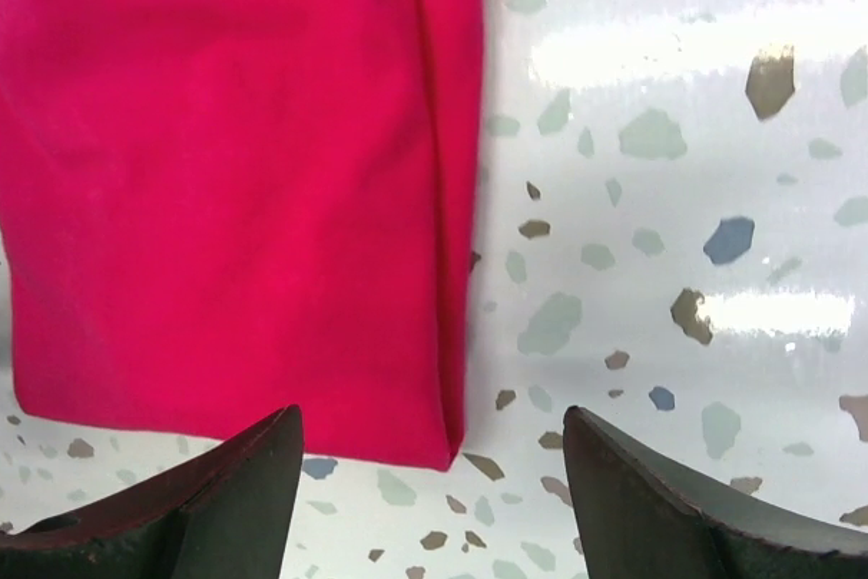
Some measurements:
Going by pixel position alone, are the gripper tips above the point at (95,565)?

Yes.

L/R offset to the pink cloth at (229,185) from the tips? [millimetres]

Left: 71 millimetres.

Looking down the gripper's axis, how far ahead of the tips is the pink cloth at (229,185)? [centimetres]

8.9 centimetres.

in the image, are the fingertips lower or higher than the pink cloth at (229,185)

Lower.

